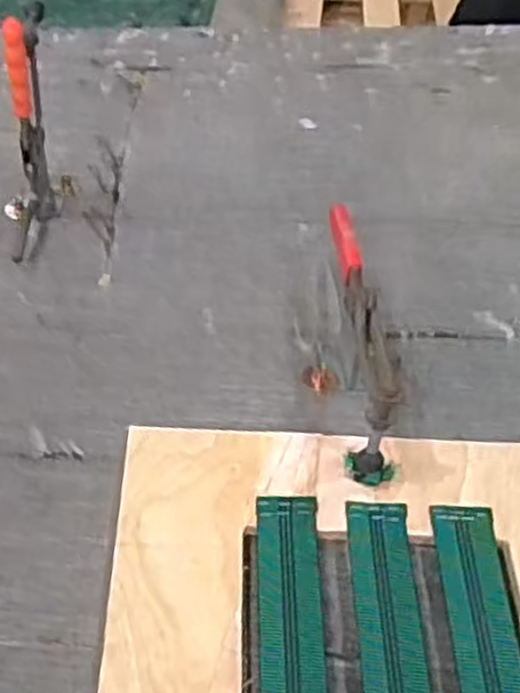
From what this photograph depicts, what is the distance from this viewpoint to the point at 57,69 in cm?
120.2

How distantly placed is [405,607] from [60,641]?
0.256 meters

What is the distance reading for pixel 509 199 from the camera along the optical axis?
1.006 metres

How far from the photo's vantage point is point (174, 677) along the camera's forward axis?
53.6 cm

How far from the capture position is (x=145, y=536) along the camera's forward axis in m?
0.620

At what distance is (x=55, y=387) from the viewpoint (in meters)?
0.755

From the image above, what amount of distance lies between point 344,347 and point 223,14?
6.491ft

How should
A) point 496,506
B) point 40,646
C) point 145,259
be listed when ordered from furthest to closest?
point 145,259
point 496,506
point 40,646

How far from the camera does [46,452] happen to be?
69.2 centimetres

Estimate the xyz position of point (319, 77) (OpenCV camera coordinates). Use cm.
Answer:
(7.4, -35.9, 120.4)

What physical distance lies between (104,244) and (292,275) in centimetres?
20.9

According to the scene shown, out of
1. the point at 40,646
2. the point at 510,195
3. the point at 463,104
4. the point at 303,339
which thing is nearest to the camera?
the point at 40,646

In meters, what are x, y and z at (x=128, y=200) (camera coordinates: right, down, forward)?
(-0.156, -0.166, 0.977)

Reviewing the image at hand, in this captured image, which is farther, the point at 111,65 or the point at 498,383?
the point at 111,65

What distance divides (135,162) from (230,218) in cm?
15.6

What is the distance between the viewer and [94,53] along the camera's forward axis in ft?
4.049

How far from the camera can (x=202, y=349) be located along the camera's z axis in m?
0.805

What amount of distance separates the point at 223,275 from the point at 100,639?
44.9 cm

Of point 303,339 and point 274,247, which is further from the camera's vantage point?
point 274,247

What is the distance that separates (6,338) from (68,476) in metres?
0.195

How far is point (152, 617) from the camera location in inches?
22.37

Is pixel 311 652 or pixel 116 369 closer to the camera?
pixel 311 652

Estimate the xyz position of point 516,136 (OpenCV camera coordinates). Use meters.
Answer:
(0.310, -0.251, 1.110)
